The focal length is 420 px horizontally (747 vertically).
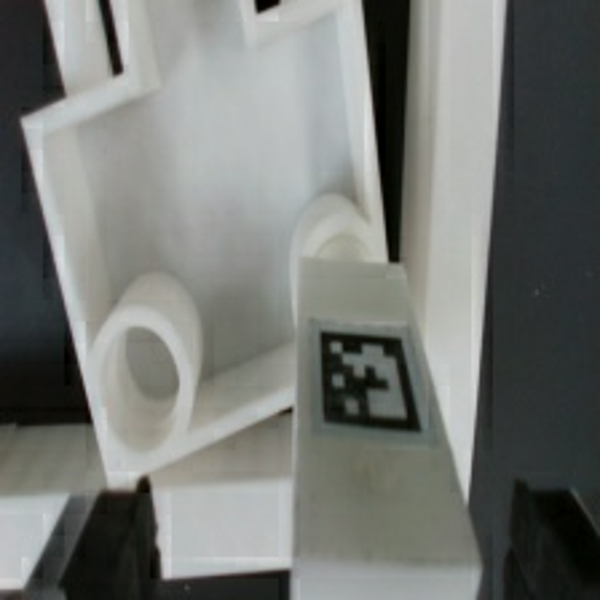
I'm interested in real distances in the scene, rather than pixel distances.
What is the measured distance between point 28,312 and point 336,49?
0.13 metres

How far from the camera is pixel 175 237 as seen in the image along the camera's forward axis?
0.521 ft

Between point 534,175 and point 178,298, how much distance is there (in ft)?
0.46

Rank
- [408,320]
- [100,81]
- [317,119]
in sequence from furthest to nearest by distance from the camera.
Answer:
[317,119] > [100,81] > [408,320]

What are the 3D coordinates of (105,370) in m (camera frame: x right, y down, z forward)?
(-0.066, 0.014, 0.140)

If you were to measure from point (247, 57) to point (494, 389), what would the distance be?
0.13 metres

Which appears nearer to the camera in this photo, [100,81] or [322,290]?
[322,290]

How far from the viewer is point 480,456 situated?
186mm

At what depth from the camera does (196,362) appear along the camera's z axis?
149 mm

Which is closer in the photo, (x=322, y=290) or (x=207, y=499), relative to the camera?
(x=322, y=290)

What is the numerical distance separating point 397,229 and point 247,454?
75 millimetres

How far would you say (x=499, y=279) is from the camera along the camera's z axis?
17.4 centimetres

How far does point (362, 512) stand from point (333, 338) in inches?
1.23

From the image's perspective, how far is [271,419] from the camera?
166mm

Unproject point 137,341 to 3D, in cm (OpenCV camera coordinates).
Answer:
(-6.3, 1.0, 16.1)

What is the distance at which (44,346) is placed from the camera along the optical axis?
0.528 feet

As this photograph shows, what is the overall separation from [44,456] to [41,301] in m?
0.03

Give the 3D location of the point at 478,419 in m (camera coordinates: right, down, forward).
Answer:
(0.075, 0.030, 0.183)

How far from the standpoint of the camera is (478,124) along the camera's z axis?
13.2cm

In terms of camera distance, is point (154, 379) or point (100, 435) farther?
point (154, 379)

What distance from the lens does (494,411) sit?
183 mm

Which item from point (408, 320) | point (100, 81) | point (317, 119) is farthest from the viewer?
point (317, 119)

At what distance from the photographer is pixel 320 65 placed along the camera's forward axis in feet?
0.50
